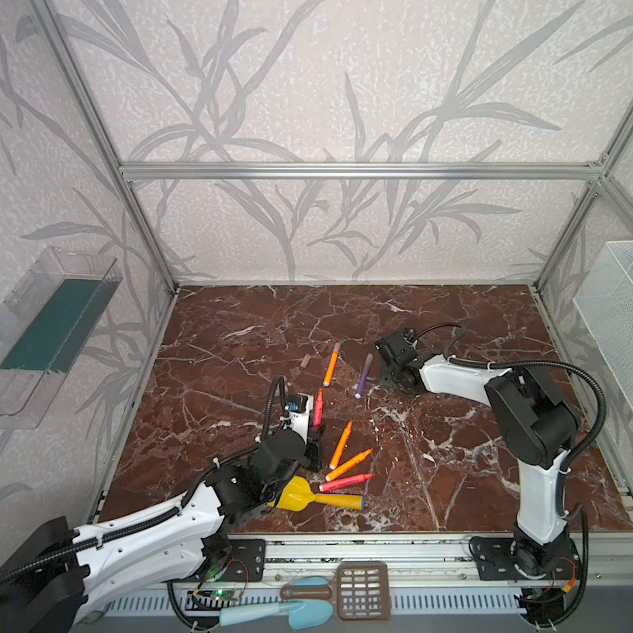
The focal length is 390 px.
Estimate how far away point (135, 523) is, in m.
0.489
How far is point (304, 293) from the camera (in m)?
1.223
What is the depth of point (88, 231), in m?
0.885
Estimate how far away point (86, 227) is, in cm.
87.8
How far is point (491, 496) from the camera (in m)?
0.836
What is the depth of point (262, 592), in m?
0.720
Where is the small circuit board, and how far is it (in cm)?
(223, 593), 71.8 cm
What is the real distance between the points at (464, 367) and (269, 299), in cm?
71.9
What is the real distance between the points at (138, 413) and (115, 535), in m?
0.543
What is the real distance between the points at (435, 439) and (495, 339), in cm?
36.4
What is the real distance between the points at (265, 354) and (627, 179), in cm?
99.7
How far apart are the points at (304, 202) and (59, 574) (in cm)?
89.5
